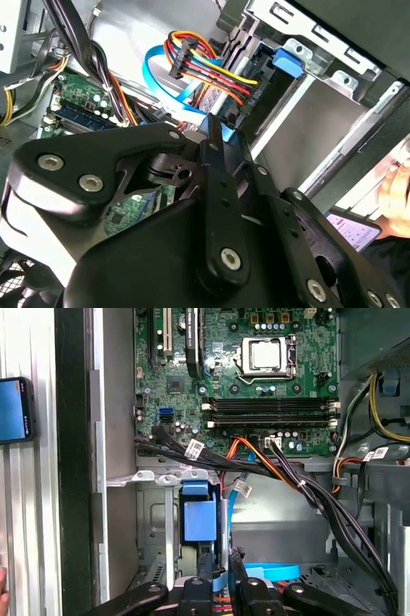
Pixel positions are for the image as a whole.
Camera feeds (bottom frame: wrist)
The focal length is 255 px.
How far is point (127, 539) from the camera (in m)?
0.276
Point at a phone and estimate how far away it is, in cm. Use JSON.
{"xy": [13, 410], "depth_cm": 31.1}
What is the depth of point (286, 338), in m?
0.302
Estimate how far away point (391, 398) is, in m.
0.315
